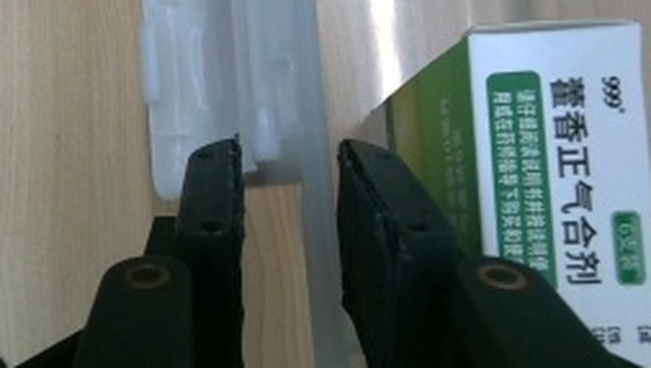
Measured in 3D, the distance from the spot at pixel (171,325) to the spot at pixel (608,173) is 2.9 inches.
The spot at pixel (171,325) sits 2.3 inches from the camera.
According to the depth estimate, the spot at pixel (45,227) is 7.0 inches from the camera.
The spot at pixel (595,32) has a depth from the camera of 3.8 inches.
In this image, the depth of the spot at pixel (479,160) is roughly 3.8 inches.
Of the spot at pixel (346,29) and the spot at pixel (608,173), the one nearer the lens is the spot at pixel (608,173).
